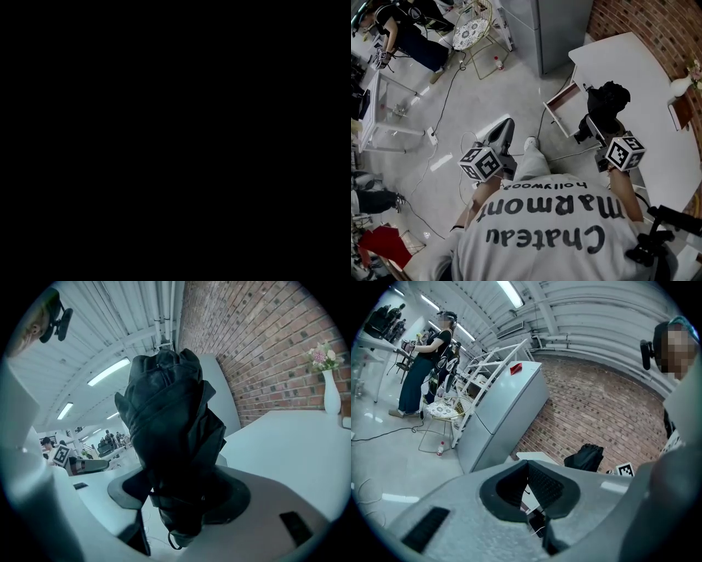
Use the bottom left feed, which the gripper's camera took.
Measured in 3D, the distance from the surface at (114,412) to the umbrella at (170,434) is 632.4 cm.
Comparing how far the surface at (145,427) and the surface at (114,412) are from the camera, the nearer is the surface at (145,427).
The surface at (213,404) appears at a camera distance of 78.3 cm.
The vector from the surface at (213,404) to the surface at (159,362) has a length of 81.7 cm.
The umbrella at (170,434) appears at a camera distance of 7.2 cm.
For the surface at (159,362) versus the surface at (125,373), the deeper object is the surface at (125,373).
